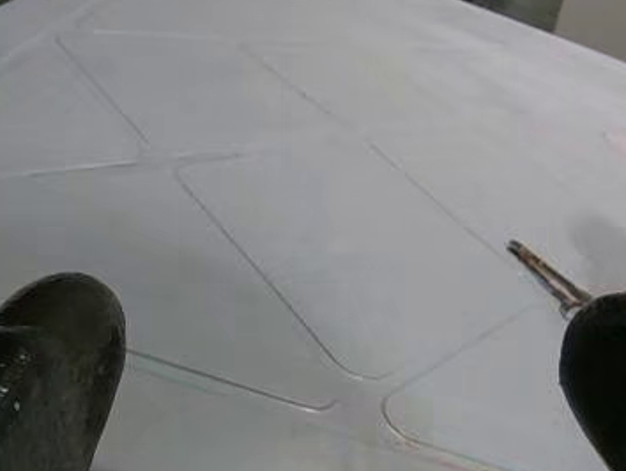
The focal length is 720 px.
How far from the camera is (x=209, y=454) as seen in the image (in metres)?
0.154

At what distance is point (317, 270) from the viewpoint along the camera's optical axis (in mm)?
230

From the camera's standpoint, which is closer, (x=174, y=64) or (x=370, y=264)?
(x=370, y=264)

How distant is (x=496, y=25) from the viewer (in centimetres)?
75.5

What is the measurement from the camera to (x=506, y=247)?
11.55 inches

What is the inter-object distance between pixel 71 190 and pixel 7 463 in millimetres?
167

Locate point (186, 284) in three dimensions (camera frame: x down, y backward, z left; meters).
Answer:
(0.014, -0.201, 0.035)

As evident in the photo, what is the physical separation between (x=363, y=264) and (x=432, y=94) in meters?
0.238

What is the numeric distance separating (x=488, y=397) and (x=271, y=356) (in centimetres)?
6.5

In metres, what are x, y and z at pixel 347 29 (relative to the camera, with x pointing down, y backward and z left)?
(-0.149, -0.523, -0.025)

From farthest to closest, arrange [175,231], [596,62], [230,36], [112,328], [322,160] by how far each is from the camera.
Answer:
[596,62] → [230,36] → [322,160] → [175,231] → [112,328]

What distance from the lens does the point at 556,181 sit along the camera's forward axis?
0.391 meters

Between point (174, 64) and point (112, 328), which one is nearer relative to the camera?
point (112, 328)

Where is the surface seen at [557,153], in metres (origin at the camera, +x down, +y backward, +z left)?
(-0.049, -0.436, -0.148)

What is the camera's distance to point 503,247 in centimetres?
29.2

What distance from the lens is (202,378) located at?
0.562 ft

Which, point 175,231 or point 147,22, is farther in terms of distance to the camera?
point 147,22

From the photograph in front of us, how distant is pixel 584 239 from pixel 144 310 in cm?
22.3

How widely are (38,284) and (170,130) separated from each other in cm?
19.4

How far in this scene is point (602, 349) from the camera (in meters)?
0.095

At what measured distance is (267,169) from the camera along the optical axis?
28.0 cm

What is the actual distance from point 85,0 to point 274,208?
7.96 inches

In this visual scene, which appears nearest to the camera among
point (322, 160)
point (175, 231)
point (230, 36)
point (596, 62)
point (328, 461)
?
point (328, 461)
